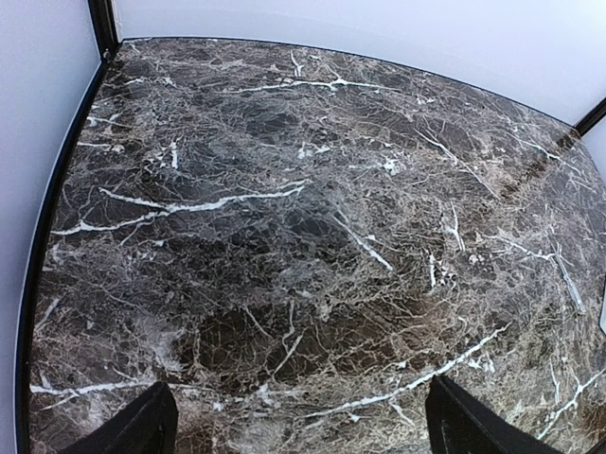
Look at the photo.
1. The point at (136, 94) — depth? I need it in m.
Approximately 0.38 meters.
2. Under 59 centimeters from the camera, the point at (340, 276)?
Yes.
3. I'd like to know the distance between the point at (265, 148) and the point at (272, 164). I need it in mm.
I get 24 millimeters.
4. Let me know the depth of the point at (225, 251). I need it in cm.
Its depth is about 31 centimeters.
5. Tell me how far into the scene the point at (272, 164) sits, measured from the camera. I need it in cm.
36 centimeters or so.
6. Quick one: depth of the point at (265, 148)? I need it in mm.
That's 373 millimeters.
